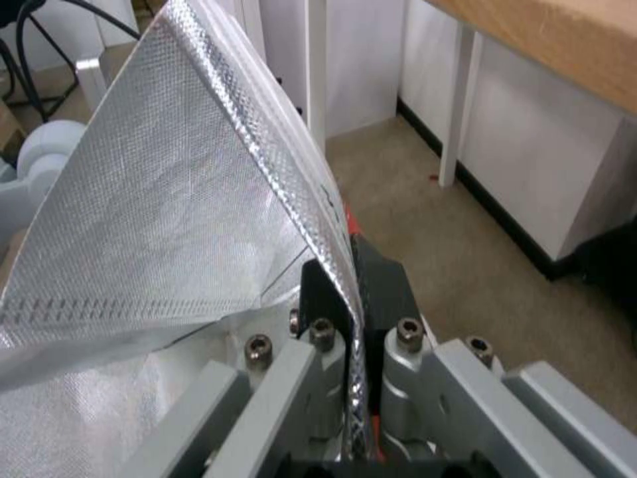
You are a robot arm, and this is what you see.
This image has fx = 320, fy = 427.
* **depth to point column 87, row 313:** 14.0 cm
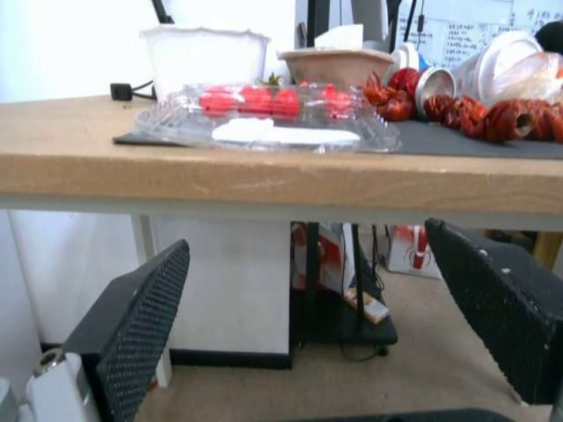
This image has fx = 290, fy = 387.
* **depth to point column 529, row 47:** 36.0 cm
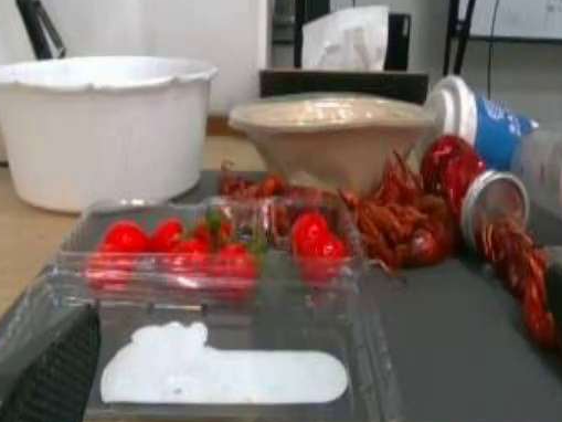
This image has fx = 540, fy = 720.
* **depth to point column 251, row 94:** 79.2 cm
